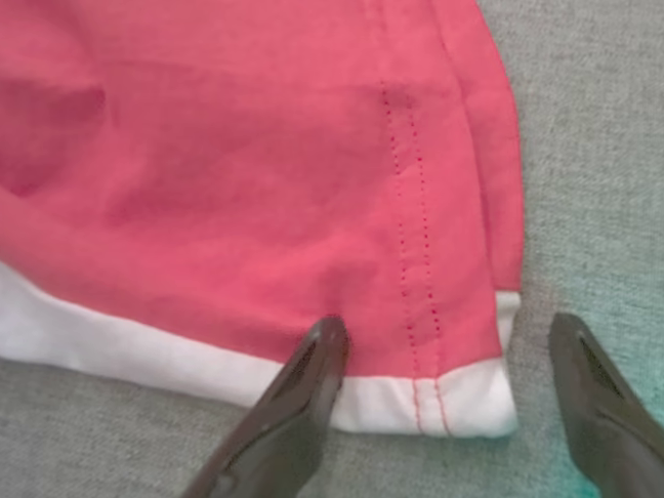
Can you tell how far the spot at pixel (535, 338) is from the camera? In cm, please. 9.5 cm.
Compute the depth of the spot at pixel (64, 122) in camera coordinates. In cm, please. 13.5 cm.
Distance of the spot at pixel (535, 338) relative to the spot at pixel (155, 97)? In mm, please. 97 mm.
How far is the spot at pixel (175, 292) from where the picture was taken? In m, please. 0.113 m.
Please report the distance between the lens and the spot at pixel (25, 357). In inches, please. 4.7 in.
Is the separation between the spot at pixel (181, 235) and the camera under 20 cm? Yes.
